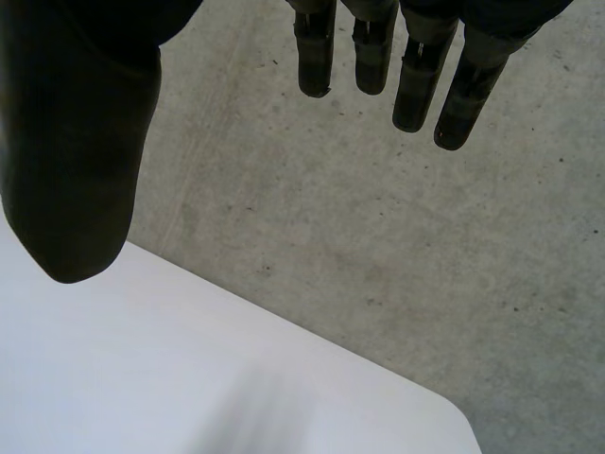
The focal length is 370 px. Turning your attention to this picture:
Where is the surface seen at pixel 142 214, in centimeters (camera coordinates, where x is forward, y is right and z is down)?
(73.8, -31.1, -1.9)

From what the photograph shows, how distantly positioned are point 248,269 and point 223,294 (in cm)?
6.7

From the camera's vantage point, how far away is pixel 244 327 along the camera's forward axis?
65.2cm

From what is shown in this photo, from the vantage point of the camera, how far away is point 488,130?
0.613 m

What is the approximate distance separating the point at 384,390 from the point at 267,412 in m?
0.236

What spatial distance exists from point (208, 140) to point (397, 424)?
58.1cm

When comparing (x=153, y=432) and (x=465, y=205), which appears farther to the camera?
(x=465, y=205)

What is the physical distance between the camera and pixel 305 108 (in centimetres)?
65.3

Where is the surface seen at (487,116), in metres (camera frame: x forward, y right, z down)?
(0.610, 0.310, -0.176)

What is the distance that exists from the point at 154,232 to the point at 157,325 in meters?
0.231

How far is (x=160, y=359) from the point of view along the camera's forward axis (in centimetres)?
51.7

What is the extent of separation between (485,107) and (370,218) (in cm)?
26.3

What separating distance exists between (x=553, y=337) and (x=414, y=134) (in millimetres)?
435

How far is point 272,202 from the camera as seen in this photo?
692 millimetres

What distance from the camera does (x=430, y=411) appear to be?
2.115 ft

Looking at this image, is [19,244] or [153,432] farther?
[19,244]

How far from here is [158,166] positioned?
2.350ft

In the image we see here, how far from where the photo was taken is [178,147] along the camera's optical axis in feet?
2.306

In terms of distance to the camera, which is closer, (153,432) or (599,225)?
(153,432)

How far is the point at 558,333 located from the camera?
65.1cm

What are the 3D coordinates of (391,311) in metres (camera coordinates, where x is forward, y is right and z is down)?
(0.691, 0.172, 0.163)
